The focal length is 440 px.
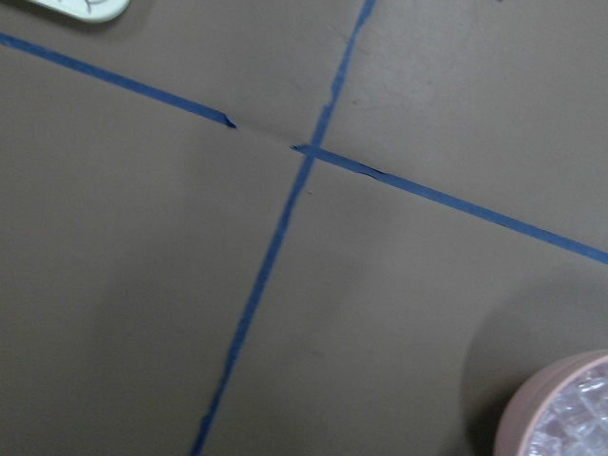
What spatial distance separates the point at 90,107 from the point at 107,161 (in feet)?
0.17

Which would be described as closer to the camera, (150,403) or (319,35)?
(150,403)

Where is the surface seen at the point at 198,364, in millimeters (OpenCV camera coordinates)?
(-94, 121, 386)

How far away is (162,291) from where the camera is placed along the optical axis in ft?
1.28

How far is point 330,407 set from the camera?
389 millimetres

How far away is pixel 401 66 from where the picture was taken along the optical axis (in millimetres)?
415

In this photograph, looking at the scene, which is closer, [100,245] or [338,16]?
[100,245]

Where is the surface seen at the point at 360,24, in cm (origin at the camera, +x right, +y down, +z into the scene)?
(5.2, -19.2, 41.6)

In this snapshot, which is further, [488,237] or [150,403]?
[488,237]

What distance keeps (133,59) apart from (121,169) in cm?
10.3

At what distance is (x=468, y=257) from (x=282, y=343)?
0.19 meters

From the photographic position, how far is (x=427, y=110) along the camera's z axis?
0.41 m

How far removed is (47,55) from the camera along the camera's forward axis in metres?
0.40

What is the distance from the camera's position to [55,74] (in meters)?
0.40

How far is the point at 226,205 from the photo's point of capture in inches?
15.65

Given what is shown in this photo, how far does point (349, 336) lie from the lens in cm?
39.5

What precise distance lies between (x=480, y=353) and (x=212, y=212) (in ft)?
0.90

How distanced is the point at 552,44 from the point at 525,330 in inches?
10.86

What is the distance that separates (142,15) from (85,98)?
93 millimetres

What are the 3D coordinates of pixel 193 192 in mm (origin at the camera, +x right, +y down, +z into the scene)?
(-101, -31, 397)

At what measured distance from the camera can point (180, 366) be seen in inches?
15.17
